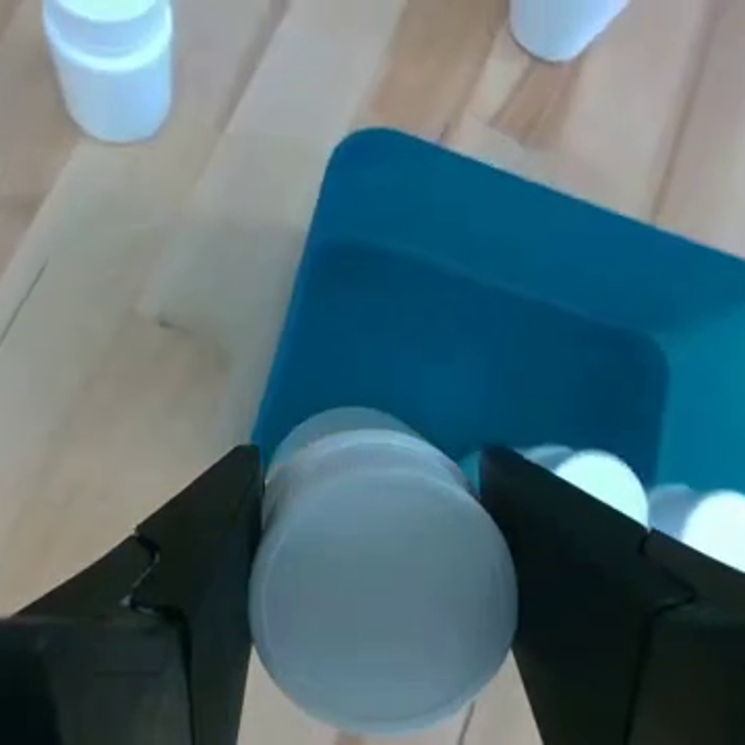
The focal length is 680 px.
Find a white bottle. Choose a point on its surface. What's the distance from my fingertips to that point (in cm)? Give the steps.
Where the fingertips would meet: at (387, 485), depth: about 10.9 cm
White bottle: at (110, 34), depth: about 19.9 cm
Forward = object depth - fingertip depth = 19.9 - 10.9 = 9.0 cm
Right of the fingertips: about -7.3 cm
Down from the fingertips: about -11.9 cm
Total distance = sqrt(forward^2 + right^2 + down^2) = sqrt(9.0^2 + (-7.3)^2 + (-11.9)^2) = 16.6 cm
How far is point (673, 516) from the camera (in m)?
0.207
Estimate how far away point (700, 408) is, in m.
0.275
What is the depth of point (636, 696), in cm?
6.4
